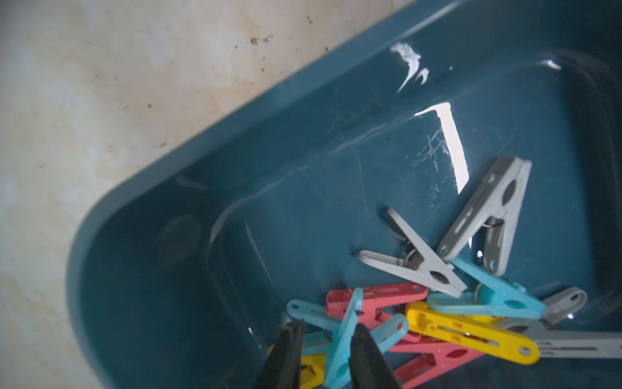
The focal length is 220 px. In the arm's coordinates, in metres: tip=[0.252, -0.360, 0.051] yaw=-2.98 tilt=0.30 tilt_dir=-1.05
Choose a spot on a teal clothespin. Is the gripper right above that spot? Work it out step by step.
Teal clothespin: pixel (347, 323)
Spot straight below the gripper: (324, 282)
Error right in the image ~ 0.013 m
Error up in the image ~ -0.005 m
Image right, in the arm's axes = (cos(yaw), sin(yaw)) = (cos(-2.98), sin(-2.98)) = (-0.987, -0.161)
Image up, in the arm's axes = (-sin(yaw), cos(yaw)) = (0.161, -0.987)
Move = error right * image right + error up * image up = 0.013 * (-0.987, -0.161) + (-0.005) * (0.161, -0.987) = (-0.014, 0.003) m
New position = tip + move = (0.252, -0.360) + (-0.014, 0.003) = (0.238, -0.357) m
Distance to move = sqrt((-0.014)**2 + 0.003**2) = 0.014 m
Lined up (within 0.02 m)? 0.014 < 0.02, so yes
